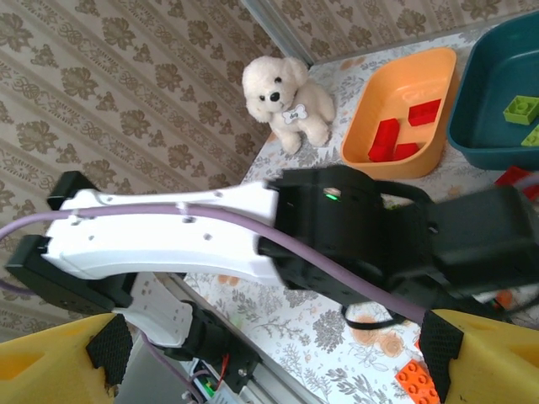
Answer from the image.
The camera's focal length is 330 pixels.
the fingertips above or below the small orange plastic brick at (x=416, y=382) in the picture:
above
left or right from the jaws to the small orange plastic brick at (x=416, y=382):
right
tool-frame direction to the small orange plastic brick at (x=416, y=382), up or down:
down
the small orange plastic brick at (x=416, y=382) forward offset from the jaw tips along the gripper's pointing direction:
0.178 m
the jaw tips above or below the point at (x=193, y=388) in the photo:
above
